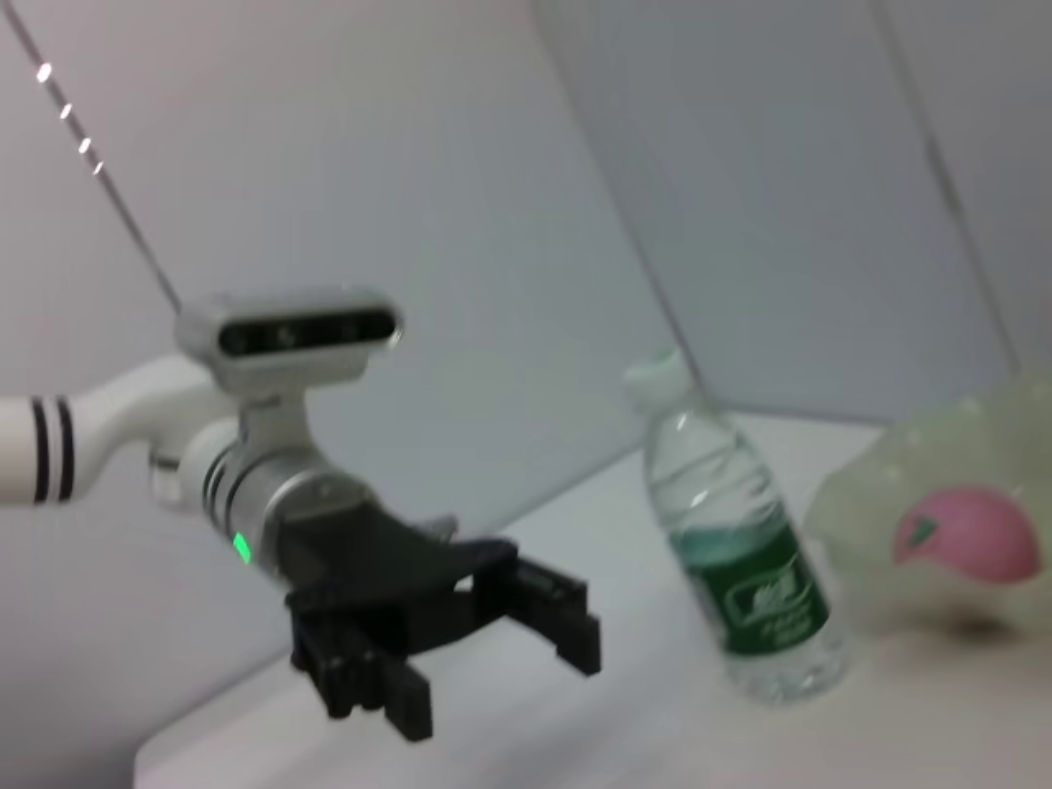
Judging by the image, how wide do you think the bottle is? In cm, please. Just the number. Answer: 5.6
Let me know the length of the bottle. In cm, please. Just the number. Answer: 17.8
